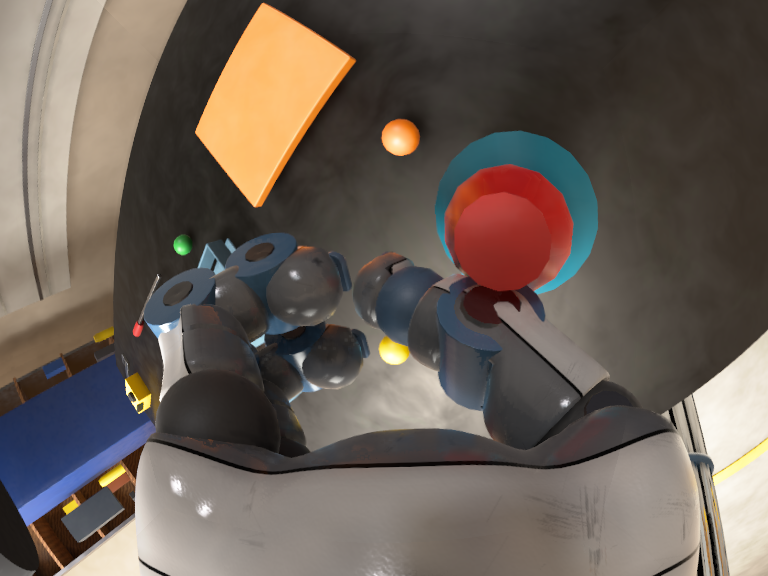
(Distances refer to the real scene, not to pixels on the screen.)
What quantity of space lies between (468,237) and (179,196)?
52.0 cm

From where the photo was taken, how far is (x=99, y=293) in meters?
2.748

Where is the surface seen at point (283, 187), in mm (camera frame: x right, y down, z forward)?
(-112, -112, 338)

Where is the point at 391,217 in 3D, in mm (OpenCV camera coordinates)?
(7, -65, 295)

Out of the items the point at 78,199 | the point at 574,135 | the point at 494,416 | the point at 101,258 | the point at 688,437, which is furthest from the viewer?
the point at 101,258

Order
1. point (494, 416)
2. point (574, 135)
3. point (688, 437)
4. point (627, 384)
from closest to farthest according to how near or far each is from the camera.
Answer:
point (494, 416) → point (574, 135) → point (627, 384) → point (688, 437)

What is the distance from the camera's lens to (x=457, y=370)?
0.074 meters

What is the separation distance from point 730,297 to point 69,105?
2726 mm

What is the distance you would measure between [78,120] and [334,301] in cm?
269.1

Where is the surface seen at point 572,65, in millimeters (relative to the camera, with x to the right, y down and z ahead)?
(148, -175, 183)

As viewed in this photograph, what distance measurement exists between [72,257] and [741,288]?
12.544 ft

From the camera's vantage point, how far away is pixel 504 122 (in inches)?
8.84

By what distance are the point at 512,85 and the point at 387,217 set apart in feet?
0.535

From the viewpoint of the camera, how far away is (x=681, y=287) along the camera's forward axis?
0.194m

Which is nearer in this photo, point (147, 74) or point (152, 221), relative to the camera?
point (152, 221)

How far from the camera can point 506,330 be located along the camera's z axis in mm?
66

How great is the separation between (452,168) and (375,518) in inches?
4.78

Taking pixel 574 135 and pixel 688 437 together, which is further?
pixel 688 437

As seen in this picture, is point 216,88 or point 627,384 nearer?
point 627,384

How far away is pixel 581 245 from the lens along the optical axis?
0.347ft

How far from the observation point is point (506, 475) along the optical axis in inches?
1.21

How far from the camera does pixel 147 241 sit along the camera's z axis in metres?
0.529

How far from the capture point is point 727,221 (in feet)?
0.514
